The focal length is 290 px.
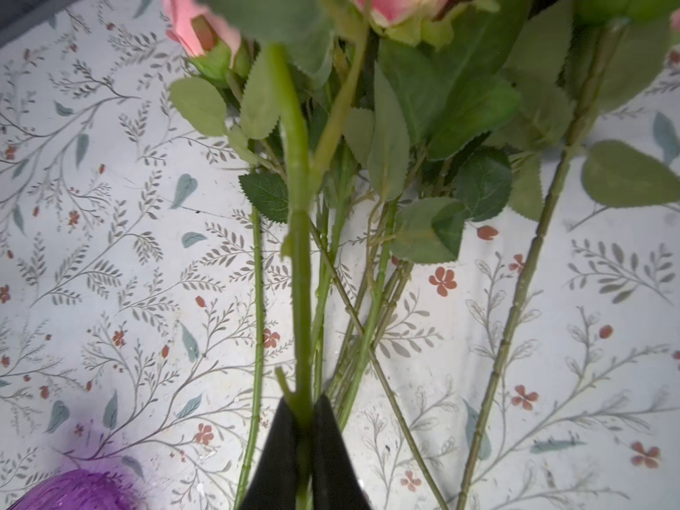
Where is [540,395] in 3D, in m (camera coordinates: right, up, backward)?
(0.119, -0.079, -0.190)

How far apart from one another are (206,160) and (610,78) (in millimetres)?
244

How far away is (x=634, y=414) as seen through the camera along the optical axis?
185mm

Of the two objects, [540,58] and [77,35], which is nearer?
[540,58]

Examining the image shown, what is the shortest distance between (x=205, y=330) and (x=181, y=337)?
0.075 ft

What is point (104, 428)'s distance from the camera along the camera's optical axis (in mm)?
226

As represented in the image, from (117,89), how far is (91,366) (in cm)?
23.3

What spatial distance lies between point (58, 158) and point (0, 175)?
0.252ft

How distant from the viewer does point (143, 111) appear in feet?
0.751

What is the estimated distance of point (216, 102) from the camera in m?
0.168

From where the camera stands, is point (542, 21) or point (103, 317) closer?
point (542, 21)

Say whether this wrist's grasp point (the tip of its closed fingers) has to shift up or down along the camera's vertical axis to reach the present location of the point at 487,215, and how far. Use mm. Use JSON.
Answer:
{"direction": "up", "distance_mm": 69}

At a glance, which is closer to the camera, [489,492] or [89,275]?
[489,492]

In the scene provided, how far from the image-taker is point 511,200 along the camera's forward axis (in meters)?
0.192

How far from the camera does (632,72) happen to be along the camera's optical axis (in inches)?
5.74

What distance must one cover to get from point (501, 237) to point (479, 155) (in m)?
0.061

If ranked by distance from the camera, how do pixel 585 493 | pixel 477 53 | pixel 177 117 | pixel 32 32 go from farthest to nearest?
pixel 32 32 → pixel 177 117 → pixel 585 493 → pixel 477 53

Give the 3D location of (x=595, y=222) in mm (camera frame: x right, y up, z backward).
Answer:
(150, 18, -190)

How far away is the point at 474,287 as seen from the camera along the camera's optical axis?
7.72 inches

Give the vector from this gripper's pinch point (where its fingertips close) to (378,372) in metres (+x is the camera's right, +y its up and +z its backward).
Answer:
(0.034, -0.018, -0.084)

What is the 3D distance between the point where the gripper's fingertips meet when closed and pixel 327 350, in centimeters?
11.2

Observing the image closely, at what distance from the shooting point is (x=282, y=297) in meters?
0.211

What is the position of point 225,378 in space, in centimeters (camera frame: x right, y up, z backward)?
(-8.9, -9.0, -21.4)

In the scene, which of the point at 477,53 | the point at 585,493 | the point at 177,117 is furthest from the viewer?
the point at 177,117

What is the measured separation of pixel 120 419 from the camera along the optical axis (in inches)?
8.83

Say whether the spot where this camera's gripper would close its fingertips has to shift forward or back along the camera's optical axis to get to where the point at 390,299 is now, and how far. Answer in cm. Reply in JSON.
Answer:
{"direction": "forward", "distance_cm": 9.4}

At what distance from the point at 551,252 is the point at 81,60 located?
1.349ft
